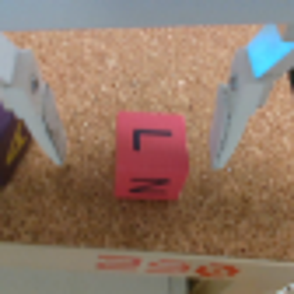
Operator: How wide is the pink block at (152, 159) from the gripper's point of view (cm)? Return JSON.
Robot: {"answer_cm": 3}
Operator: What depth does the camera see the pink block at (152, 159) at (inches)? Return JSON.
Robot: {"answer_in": 7}
